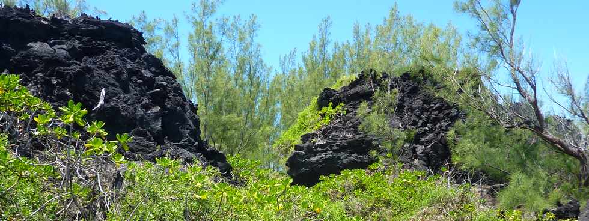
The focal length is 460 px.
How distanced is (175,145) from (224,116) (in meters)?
7.66

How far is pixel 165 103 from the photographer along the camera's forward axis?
8.59 metres

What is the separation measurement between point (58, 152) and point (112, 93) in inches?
114

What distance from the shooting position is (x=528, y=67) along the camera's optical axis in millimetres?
8891

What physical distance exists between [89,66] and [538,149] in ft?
27.4

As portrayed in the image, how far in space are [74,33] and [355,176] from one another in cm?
593

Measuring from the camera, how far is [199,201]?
437 cm

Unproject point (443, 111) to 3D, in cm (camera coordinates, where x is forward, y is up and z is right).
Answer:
(1120, -2, 361)

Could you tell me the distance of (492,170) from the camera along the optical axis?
30.1 ft

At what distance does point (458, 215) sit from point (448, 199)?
0.32 metres

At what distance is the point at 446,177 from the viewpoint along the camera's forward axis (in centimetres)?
969

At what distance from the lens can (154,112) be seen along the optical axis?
8094 millimetres

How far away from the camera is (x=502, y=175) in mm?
9117

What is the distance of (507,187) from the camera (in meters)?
8.54

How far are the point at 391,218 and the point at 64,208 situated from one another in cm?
516

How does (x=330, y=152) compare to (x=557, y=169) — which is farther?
(x=330, y=152)

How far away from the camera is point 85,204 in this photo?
4.11m

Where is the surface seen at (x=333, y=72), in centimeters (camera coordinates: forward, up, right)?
(1983, 164, 169)

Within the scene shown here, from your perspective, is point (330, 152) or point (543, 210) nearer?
point (543, 210)

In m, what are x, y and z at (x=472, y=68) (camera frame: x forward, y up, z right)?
(9.60, 0.87, 3.69)

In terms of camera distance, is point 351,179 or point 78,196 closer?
point 78,196

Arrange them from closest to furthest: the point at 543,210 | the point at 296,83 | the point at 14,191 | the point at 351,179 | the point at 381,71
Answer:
the point at 14,191 < the point at 543,210 < the point at 351,179 < the point at 381,71 < the point at 296,83

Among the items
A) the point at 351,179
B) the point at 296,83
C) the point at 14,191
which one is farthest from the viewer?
the point at 296,83
